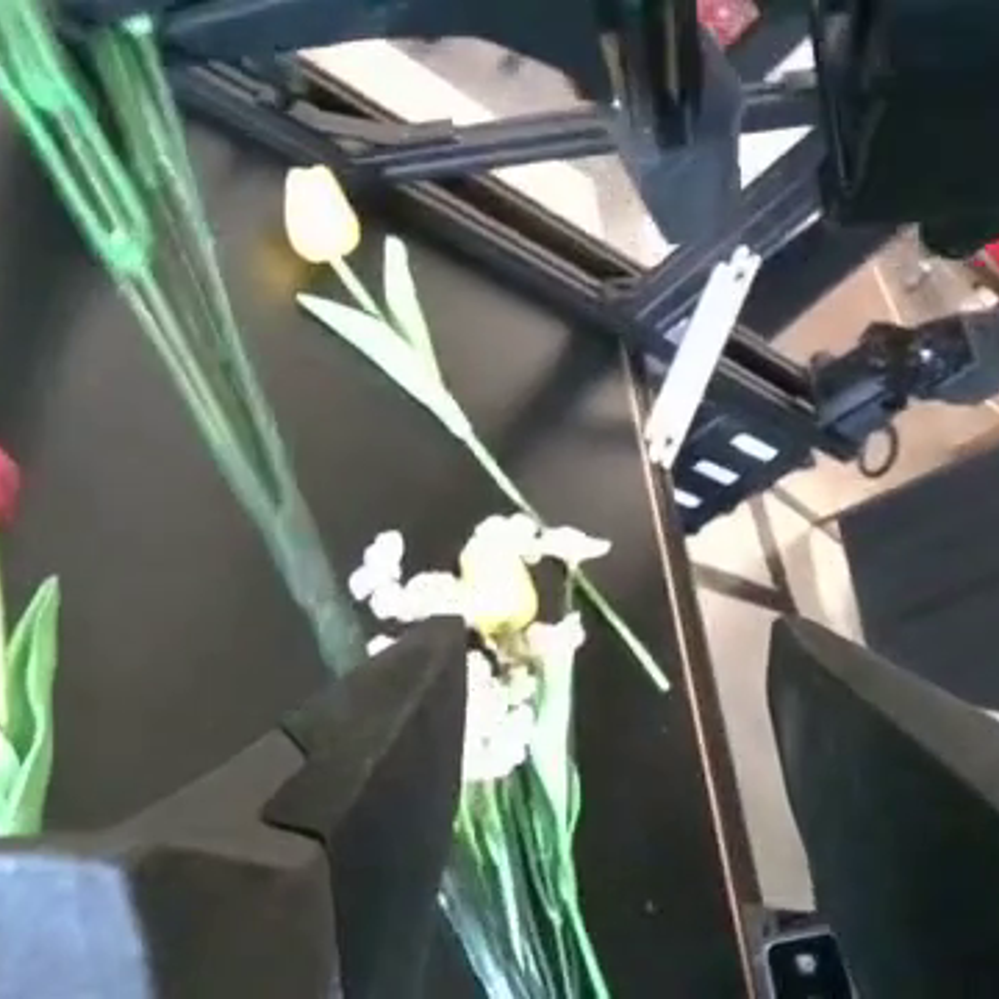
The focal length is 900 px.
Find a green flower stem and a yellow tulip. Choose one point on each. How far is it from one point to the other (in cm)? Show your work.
Green flower stem: pixel (1, 709), depth ≈ 25.9 cm
Yellow tulip: pixel (323, 223), depth ≈ 45.6 cm
Difference in the image plane ≈ 20.8 cm
Depth difference = 45.6 − 25.9 = 19.7 cm
Distance = √(difference in the image plane² + depth difference²) = √(20.8² + 19.7²) = 28.6 cm
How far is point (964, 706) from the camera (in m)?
0.080
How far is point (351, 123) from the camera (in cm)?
51.0
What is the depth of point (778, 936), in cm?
43.3
